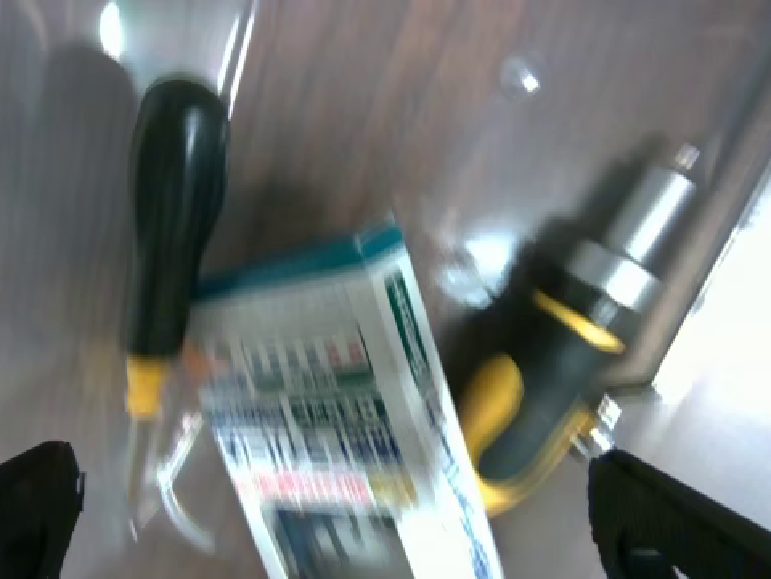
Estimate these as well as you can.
Q1. Tell me how to nudge the arm so it's aiming right at the dark screwdriver handle at column 180, row 137.
A1. 35 millimeters left and 51 millimeters up

Q2. If the jaws kept going straight ahead, would they pass within 30 millimeters of the yellow-and-black screwdriver at column 527, row 399?
A2. no

Q3. How far past the fingertips, in the pointing direction, is the yellow-and-black screwdriver at column 527, row 399?
A3. 45 millimeters

Q4. Along the direction of approach, how far does the dark screwdriver handle at column 180, row 137 lie ahead of the tips?
A4. 53 millimeters

